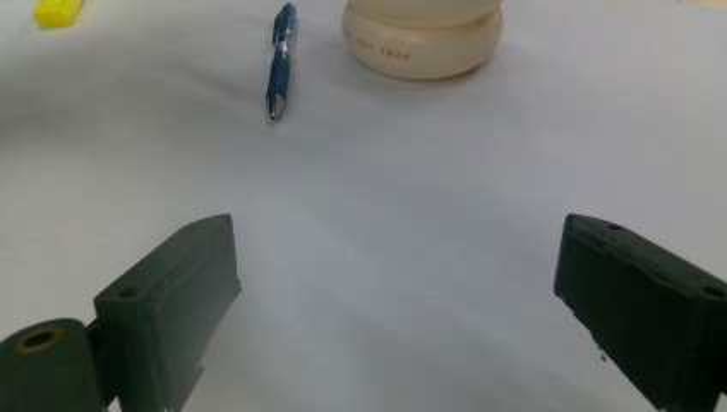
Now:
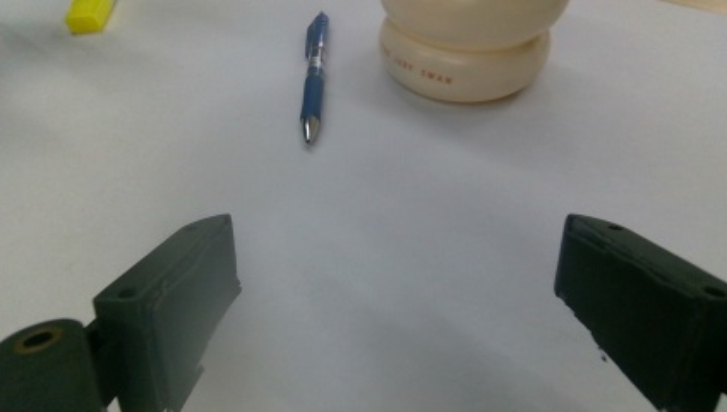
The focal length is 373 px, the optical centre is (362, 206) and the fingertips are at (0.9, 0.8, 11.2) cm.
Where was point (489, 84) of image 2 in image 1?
[447, 61]
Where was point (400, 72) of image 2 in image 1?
[361, 52]
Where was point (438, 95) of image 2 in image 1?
[397, 72]
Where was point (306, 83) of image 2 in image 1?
[272, 66]
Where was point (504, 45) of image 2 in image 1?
[459, 21]
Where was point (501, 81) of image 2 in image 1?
[458, 57]
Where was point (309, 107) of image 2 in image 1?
[274, 88]
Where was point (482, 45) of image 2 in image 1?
[438, 22]
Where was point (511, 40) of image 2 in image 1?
[465, 16]
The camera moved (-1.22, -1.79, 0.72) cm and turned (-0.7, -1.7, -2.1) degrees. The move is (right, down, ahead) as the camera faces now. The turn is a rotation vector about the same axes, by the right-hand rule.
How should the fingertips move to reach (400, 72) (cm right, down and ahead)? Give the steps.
Same point in image 1: (361, 52)
Lens distortion: small
With the camera's turn undone = (361, 52) rotated by (0.7, 1.7, 2.1) degrees = (378, 47)
Disparity in y = 47 - 72 = -25 px
Pixels from centre = 47 - 206 = -159 px
Depth = (focal length * move down - pixels from centre * move ahead) / disparity = (373 * (-1.79) - (-159) * 0.72) / (-25) = (-667.67 - (-114.48)) / (-25) = -553.19 / (-25) = 22.1 cm
Right of the camera = (x - centre x) * depth / focal length = (400 - 362) * 22.1 / 373 = 2.3 cm
Down from the camera = (y - centre y) * depth / focal length = (72 - 206) * 22.1 / 373 = -7.9 cm
From the fingertips = (right, down, depth) - fingertips = (2.3, -7.9, 22.1) - (0.9, 0.8, 11.2) = (1.4, -8.7, 10.9) cm
Is that point where the fingertips would close? no
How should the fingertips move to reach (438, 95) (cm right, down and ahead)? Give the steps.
Same point in image 1: (397, 72)
Lens distortion: small
With the camera's turn undone = (397, 72) rotated by (0.7, 1.7, 2.1) degrees = (413, 68)
Disparity in y = 68 - 95 = -27 px
Pixels from centre = 68 - 206 = -138 px
Depth = (focal length * move down - pixels from centre * move ahead) / disparity = (373 * (-1.79) - (-138) * 0.72) / (-27) = (-667.67 - (-99.36)) / (-27) = -568.31 / (-27) = 21.0 cm
Right of the camera = (x - centre x) * depth / focal length = (438 - 362) * 21.0 / 373 = 4.3 cm
Down from the camera = (y - centre y) * depth / focal length = (95 - 206) * 21.0 / 373 = -6.2 cm
From the fingertips = (right, down, depth) - fingertips = (4.3, -6.2, 21.0) - (0.9, 0.8, 11.2) = (3.4, -7.0, 9.8) cm
Is that point where the fingertips would close? no
